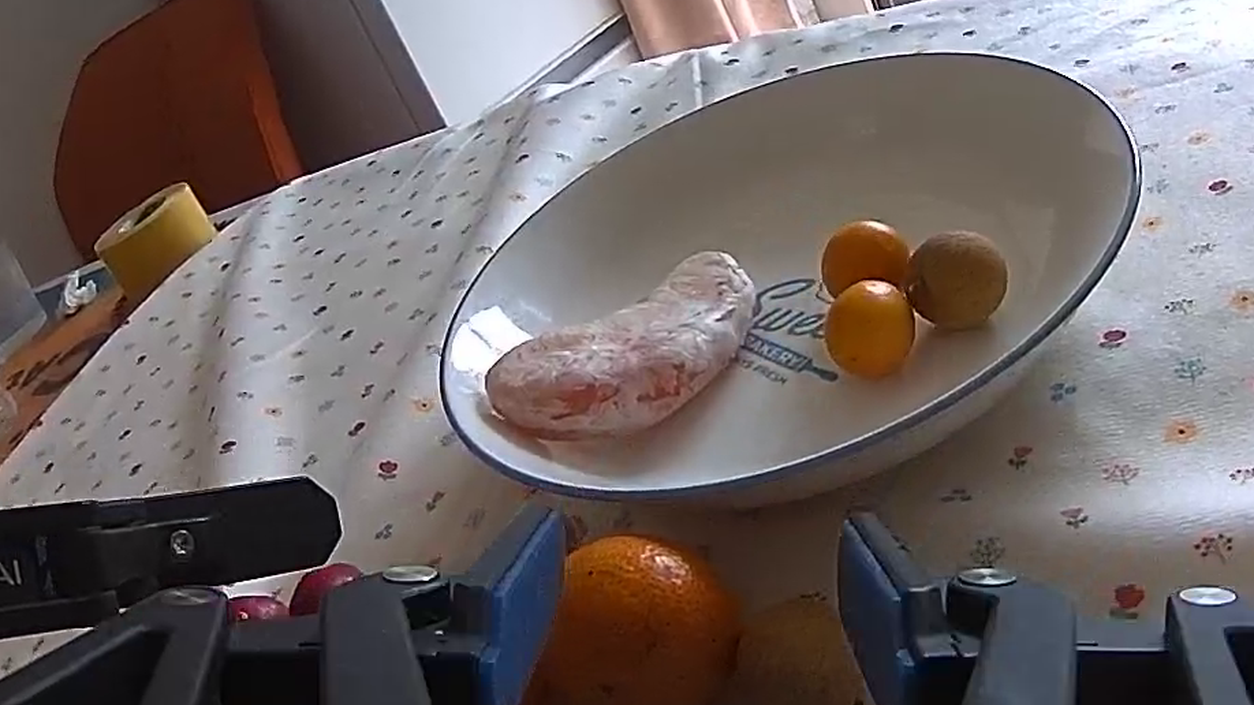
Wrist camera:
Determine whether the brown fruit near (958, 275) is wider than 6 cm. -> no
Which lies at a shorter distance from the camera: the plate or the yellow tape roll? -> the plate
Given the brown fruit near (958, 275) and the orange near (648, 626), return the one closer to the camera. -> the orange
